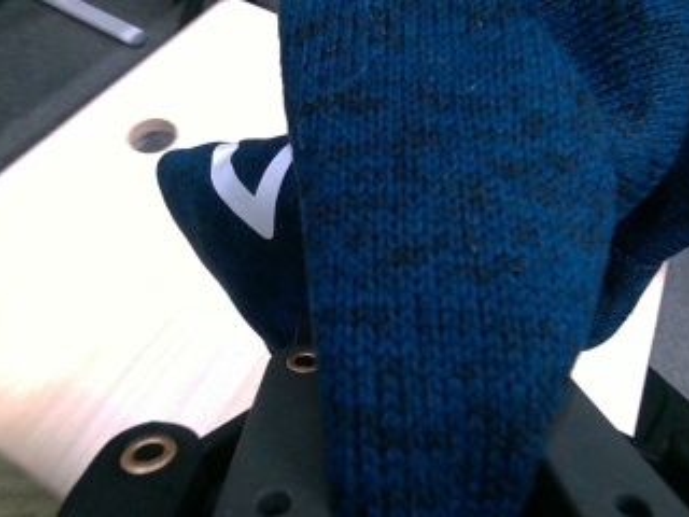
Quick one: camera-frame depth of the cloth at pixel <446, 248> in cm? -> 6.2 centimeters
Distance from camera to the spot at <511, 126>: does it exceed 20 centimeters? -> No
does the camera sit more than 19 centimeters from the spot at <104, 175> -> Yes
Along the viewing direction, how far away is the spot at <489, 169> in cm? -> 6.4 centimeters
